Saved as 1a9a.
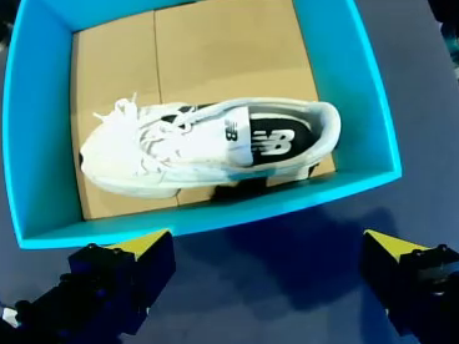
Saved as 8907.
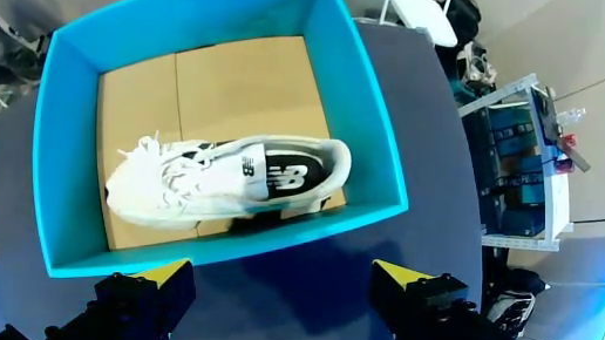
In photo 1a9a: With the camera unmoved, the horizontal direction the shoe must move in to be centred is right.
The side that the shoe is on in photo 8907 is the left.
